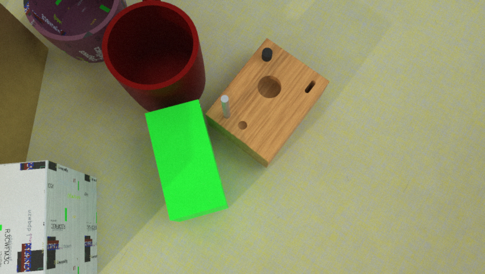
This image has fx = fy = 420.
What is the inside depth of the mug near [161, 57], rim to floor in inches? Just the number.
3

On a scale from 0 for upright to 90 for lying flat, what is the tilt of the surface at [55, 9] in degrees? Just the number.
7

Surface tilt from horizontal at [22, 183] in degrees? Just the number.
0

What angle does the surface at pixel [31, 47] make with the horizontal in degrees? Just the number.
90

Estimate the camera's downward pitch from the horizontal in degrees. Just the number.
77

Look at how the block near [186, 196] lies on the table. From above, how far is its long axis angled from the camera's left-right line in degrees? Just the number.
74

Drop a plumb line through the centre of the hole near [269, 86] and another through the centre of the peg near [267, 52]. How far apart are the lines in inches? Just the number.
1

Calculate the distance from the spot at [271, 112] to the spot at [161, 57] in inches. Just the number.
5

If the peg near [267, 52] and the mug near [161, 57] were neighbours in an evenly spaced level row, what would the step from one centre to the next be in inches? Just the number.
4

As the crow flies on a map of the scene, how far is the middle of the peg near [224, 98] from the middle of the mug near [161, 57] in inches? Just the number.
3

